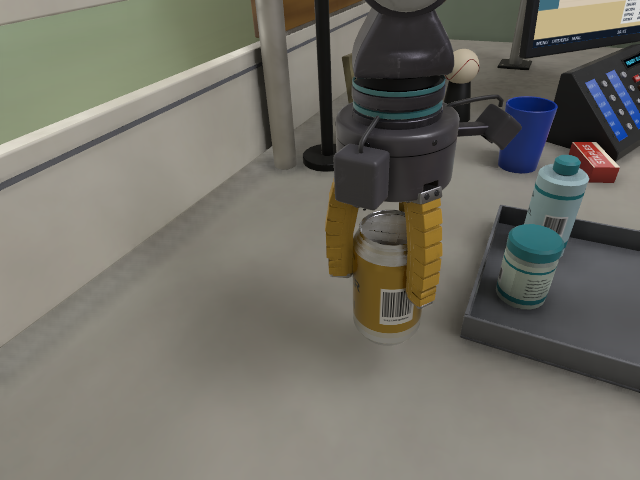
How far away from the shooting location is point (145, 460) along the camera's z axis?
1.302 ft

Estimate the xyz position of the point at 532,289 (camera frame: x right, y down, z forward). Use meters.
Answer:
(0.239, 0.056, 0.496)

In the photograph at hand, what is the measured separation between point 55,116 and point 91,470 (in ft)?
1.709

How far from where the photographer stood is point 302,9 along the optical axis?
0.852 m

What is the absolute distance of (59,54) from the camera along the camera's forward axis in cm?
65.4

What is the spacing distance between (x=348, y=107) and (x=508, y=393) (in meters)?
0.317

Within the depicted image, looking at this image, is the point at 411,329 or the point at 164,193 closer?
the point at 411,329

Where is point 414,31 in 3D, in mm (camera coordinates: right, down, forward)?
(56, -123, 261)

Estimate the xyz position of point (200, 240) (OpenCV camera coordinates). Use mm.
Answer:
(-183, 1, 673)

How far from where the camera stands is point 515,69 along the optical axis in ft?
4.330

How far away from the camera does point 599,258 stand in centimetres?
58.8

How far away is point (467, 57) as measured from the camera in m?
0.925

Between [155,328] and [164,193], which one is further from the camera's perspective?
[164,193]

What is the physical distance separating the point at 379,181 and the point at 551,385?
308 mm

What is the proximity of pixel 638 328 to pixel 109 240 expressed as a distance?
0.636 metres

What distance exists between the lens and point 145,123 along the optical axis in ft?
1.890

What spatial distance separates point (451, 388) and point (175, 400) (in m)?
0.279

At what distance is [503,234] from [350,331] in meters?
0.290

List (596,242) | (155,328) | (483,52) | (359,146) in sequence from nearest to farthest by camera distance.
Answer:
(359,146)
(155,328)
(596,242)
(483,52)

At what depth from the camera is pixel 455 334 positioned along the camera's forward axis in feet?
1.636

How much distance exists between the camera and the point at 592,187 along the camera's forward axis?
2.445ft

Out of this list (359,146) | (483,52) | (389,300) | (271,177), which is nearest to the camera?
(359,146)

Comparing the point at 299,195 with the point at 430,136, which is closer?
the point at 430,136
